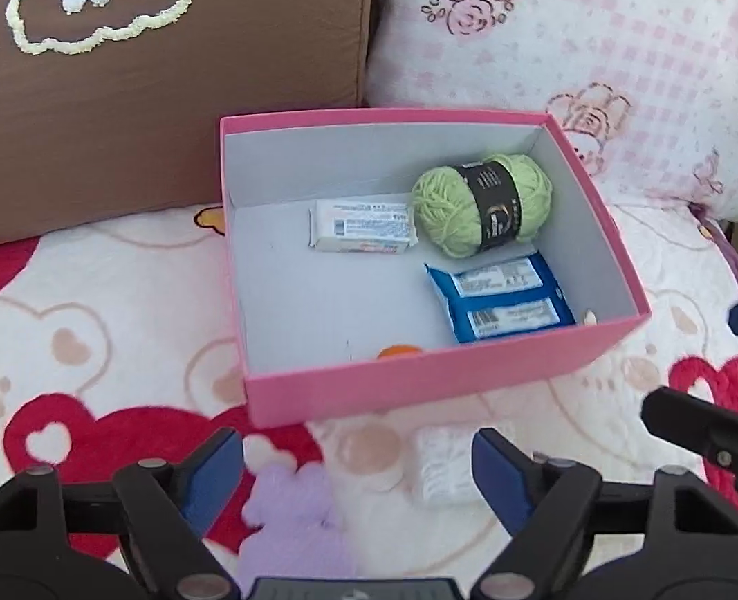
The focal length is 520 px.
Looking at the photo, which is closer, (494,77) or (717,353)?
(494,77)

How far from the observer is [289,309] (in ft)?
1.334

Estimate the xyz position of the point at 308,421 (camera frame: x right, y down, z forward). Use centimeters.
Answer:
(-4.3, 8.7, 36.4)

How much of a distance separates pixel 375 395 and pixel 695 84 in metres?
0.441

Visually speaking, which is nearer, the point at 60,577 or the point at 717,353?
the point at 60,577

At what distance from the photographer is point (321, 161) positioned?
417 millimetres

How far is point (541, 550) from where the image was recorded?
0.222 ft

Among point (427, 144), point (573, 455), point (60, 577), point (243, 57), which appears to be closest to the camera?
point (60, 577)

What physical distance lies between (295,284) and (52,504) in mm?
349

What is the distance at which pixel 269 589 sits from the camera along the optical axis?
58mm

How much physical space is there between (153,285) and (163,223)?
0.061 metres

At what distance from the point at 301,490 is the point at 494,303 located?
0.698 feet

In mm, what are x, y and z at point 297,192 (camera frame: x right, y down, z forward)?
(-62, -95, 443)

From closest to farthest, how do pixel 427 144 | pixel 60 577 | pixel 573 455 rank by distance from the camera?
pixel 60 577 → pixel 573 455 → pixel 427 144

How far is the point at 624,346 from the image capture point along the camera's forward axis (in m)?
0.443

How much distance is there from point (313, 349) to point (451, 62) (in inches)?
10.07

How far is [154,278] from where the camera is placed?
1.305ft

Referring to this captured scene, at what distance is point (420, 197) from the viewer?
1.399 feet

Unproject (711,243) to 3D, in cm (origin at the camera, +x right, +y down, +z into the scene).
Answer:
(42.4, -7.3, 53.6)

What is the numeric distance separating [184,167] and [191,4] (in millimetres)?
139

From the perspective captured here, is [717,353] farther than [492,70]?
Yes

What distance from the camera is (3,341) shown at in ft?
1.137

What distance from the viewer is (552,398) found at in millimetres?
408
